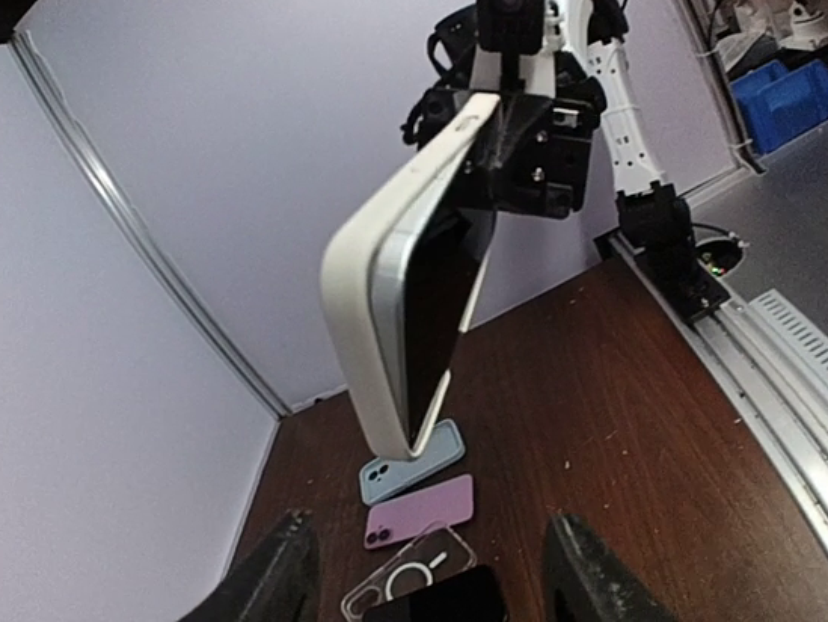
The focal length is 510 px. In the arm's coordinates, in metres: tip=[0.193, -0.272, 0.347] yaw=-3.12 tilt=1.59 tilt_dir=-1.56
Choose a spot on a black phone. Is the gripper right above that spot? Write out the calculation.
Black phone: at (465, 598)
Going straight down, the gripper lands: below the image
Offset right in the image ≈ -0.161 m
Offset up in the image ≈ 0.195 m
Image right, in the arm's axes = (cos(yaw), sin(yaw)) = (cos(-3.12), sin(-3.12)) = (-1.000, -0.022)
Image up, in the arm's axes = (-sin(yaw), cos(yaw)) = (0.022, -1.000)
Move = offset right · image right + offset up · image up = -0.161 · (-1.000, -0.022) + 0.195 · (0.022, -1.000) = (0.165, -0.191) m
New position = tip + move = (0.193, -0.272) + (0.165, -0.191) = (0.358, -0.463) m
Distance to move = √(0.165² + (-0.191)²) = 0.252 m
Lined up (within 0.02 m)? 0.252 ≥ 0.02, so no
